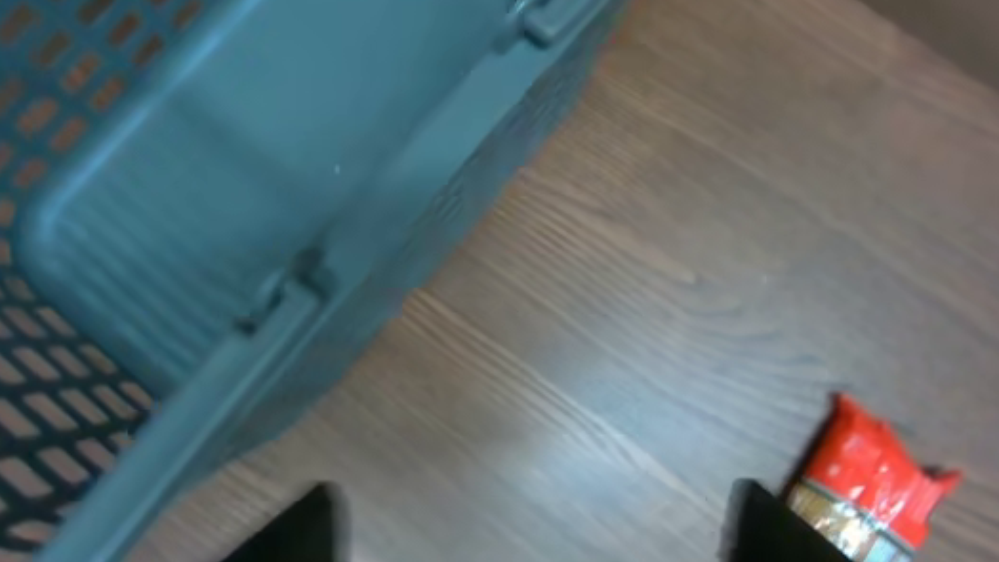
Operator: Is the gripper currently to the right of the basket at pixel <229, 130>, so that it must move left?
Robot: Yes
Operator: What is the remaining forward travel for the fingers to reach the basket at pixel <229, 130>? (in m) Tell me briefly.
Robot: I'd say 0.352m.
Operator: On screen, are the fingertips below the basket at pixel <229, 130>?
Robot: Yes.
